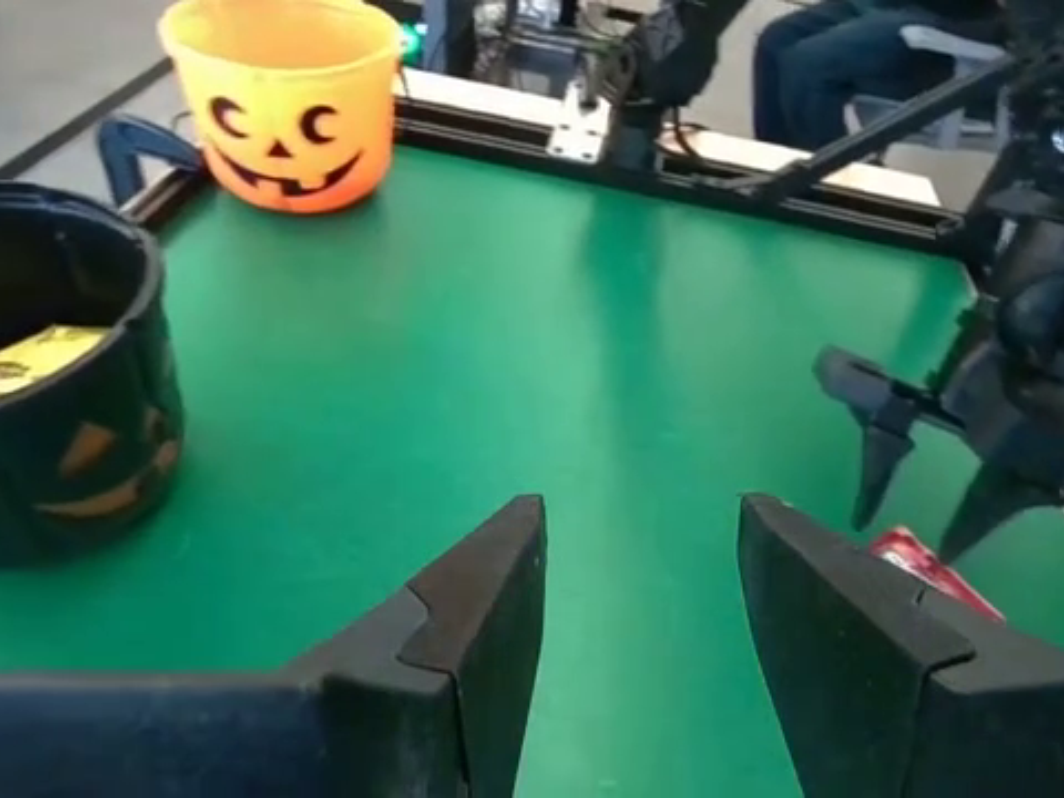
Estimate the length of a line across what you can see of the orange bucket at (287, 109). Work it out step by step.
Physical size ≈ 15.0 cm
Opposite edges: (189, 106), (393, 106)
Apparent size = 393 - 189 = 204 px
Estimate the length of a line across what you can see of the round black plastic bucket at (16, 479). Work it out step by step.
Physical size ≈ 19.3 cm
Opposite edges: (27, 187), (27, 566)
Apparent size = 566 - 187 = 379 px
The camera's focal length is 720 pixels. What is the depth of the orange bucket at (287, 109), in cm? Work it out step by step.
Distance from the camera = focal length · physical size / apparent size = 720 · 15.0 / 204 = 52.9 cm
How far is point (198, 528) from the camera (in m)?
0.396
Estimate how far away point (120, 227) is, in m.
0.363
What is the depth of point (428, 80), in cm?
82.6
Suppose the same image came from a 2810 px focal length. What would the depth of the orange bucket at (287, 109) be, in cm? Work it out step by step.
Distance from the camera = focal length · physical size / apparent size = 2810 · 15.0 / 204 = 206.6 cm
